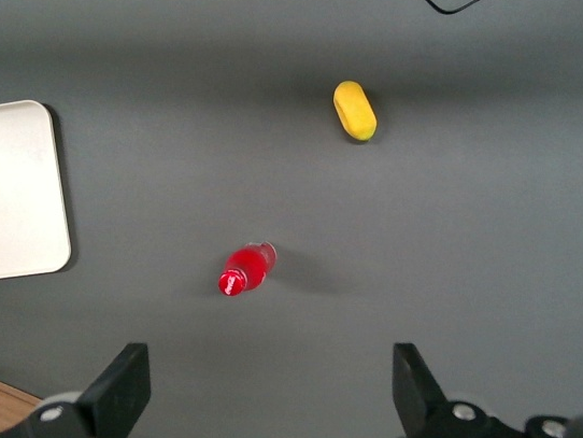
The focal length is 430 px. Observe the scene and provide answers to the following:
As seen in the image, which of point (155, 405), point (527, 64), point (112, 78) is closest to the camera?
point (527, 64)

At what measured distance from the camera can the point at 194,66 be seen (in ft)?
2.081

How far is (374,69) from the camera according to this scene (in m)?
0.612

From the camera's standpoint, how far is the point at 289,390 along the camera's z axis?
66.5 cm

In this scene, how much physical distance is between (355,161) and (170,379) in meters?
0.443

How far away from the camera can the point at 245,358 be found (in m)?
0.666

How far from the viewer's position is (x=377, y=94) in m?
0.613

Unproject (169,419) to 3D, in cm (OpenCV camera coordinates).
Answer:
(-19.3, 31.7, 69.3)

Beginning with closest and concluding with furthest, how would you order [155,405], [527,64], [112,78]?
[527,64] < [112,78] < [155,405]

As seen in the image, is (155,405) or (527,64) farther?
(155,405)

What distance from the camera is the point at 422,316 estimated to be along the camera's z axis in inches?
24.97

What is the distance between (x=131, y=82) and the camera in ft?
2.115

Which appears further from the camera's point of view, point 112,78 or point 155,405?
point 155,405

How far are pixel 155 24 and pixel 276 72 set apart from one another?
19.8cm

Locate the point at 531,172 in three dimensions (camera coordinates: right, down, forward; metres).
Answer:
(0.340, -0.066, 0.603)

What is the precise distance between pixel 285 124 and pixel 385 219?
203 millimetres

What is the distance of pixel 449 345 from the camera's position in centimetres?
63.7

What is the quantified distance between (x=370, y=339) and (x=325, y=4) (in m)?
0.498

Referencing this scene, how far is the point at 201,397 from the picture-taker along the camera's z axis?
2.235ft

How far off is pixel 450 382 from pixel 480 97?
1.391ft

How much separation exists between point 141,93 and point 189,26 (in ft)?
0.405

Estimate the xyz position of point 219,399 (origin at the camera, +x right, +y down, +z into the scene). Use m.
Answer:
(-0.111, 0.282, 0.679)

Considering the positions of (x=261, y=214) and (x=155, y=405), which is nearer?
(x=261, y=214)
